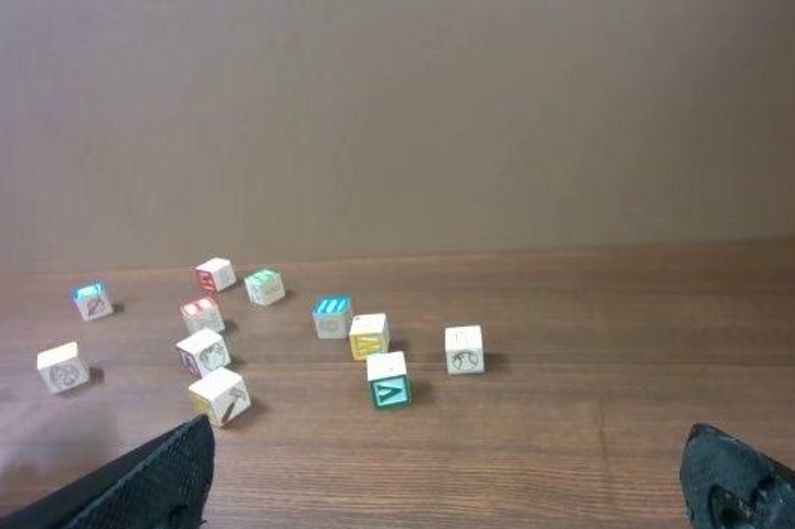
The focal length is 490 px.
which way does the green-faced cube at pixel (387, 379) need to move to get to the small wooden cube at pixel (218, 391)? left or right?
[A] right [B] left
B

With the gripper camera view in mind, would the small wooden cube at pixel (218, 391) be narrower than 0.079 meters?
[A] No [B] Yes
B

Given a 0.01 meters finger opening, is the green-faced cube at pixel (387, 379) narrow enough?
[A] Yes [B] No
B

